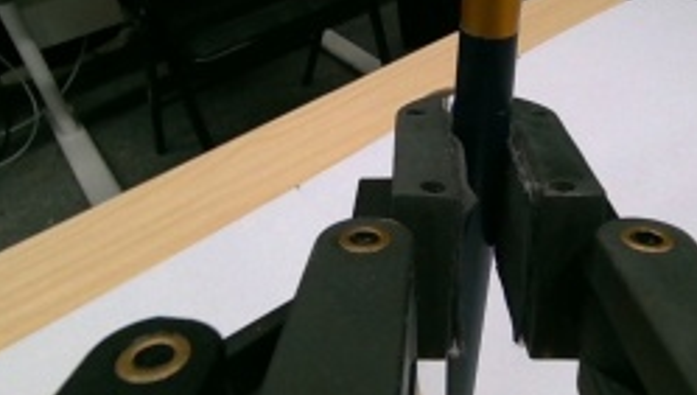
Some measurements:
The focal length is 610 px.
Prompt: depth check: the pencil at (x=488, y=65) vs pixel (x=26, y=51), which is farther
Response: pixel (x=26, y=51)

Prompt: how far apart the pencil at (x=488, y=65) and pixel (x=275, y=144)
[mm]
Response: 373

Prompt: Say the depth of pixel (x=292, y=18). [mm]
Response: 1107

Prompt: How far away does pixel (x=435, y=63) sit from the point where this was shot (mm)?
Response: 508

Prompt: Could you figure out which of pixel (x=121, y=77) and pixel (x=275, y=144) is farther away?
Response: pixel (x=121, y=77)

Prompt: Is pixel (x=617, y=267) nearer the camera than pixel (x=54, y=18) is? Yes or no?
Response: yes

